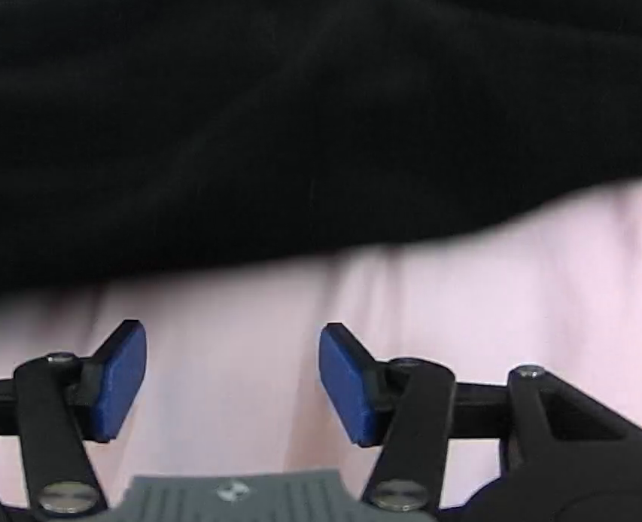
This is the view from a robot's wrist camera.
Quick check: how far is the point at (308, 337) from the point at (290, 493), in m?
0.122 metres
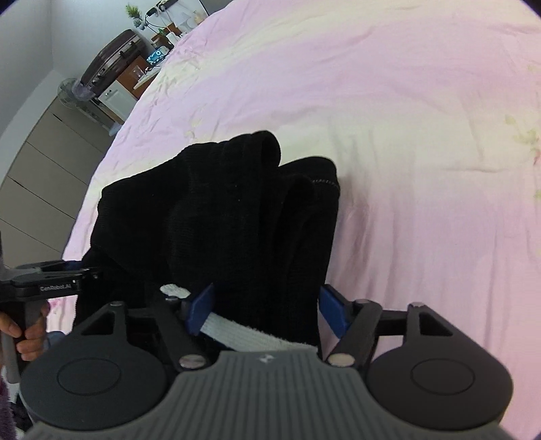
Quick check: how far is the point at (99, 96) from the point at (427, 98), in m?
2.337 metres
